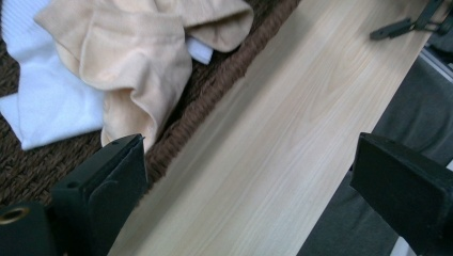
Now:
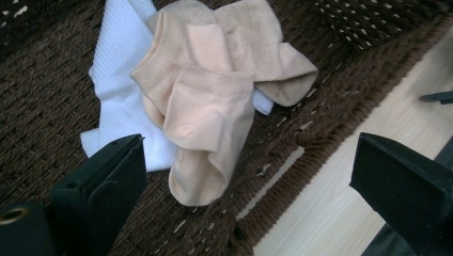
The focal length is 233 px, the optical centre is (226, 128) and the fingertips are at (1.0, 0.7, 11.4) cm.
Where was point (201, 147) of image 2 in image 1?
[119, 84]
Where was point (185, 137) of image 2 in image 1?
[106, 81]
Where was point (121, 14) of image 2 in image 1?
out of view
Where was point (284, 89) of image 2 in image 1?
[221, 33]
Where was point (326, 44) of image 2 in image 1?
out of view
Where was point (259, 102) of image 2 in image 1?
[196, 51]
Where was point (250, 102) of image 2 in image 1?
[184, 49]
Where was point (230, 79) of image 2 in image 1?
[151, 19]
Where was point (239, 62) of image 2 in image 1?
[170, 10]
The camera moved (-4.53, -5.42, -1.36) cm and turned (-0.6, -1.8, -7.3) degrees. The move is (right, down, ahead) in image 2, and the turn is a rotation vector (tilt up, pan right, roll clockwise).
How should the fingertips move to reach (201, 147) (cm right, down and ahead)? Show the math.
In image 1: (119, 84)
Lens distortion: small
Without the rotation = (119, 84) rotated by (0.6, 1.8, 7.3) degrees = (134, 69)
Shift in y = 69 − 147 = -78 px
Pixels from centre = 69 − 128 = -59 px
Depth = (focal length × move down − pixels from centre × move ahead) / shift = (233 × (-5.42) − (-59) × (-1.36)) / (-78) = (-1262.86 − 80.24) / (-78) = -1343.1 / (-78) = 17.2 cm
Right of the camera = (x − centre x) × depth / focal length = (201 − 226) × 17.2 / 233 = -1.8 cm
Down from the camera = (y − centre y) × depth / focal length = (147 − 128) × 17.2 / 233 = 1.4 cm
From the fingertips = (right, down, depth) − fingertips = (-1.8, 1.4, 17.2) − (1.0, 0.7, 11.4) = (-2.8, 0.7, 5.8) cm
Would closing now pinch that exact spot? no
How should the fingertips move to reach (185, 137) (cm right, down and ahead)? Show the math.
In image 1: (106, 81)
Lens distortion: small
Without the rotation = (106, 81) rotated by (0.6, 1.8, 7.3) degrees = (122, 65)
Shift in y = 65 − 137 = -72 px
Pixels from centre = 65 − 128 = -63 px
Depth = (focal length × move down − pixels from centre × move ahead) / shift = (233 × (-5.42) − (-63) × (-1.36)) / (-72) = (-1262.86 − 85.68) / (-72) = -1348.54 / (-72) = 18.7 cm
Right of the camera = (x − centre x) × depth / focal length = (185 − 226) × 18.7 / 233 = -3.3 cm
Down from the camera = (y − centre y) × depth / focal length = (137 − 128) × 18.7 / 233 = 0.7 cm
From the fingertips = (right, down, depth) − fingertips = (-3.3, 0.7, 18.7) − (1.0, 0.7, 11.4) = (-4.3, 0.0, 7.3) cm
Would closing now pinch that exact spot? no
